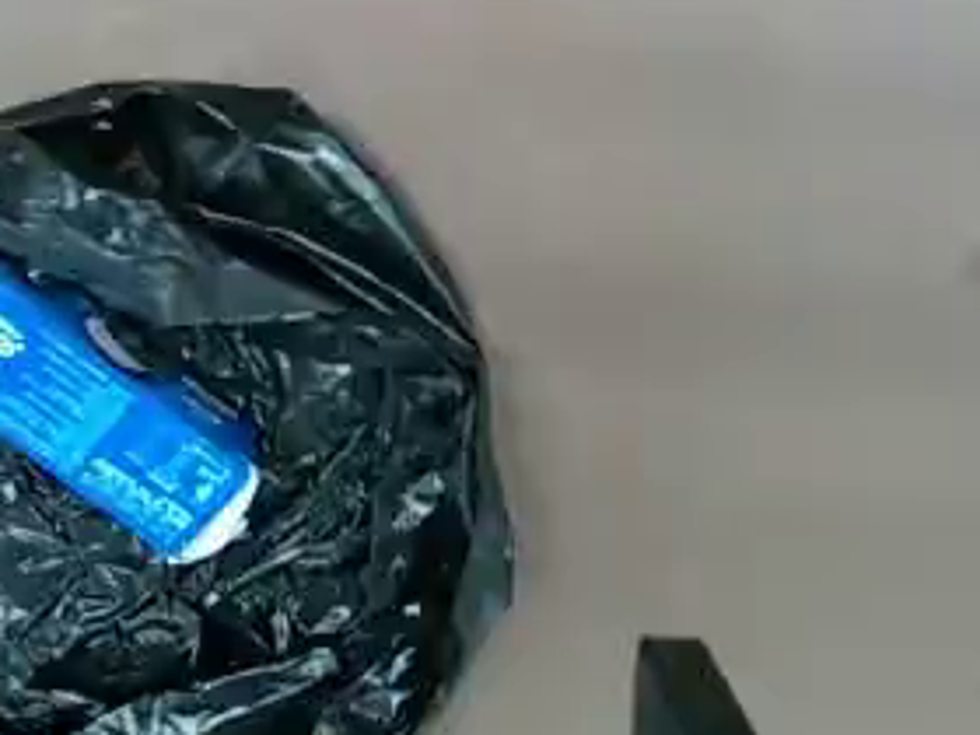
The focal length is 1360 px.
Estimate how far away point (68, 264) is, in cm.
52.7
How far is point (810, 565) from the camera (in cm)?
63.8
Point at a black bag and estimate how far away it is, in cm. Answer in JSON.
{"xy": [180, 726], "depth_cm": 62.8}
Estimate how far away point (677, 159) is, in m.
0.593
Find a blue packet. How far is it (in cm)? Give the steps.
Location: (141, 446)
Edge pixels: (17, 448), (95, 341)
Size in the image = √((95 - 17)² + (448 - 341)²) = 132 px
True size ≈ 5.6 cm
Depth = focal length · true size / size in the image = 1360 · 5.6 / 132 = 57.7 cm
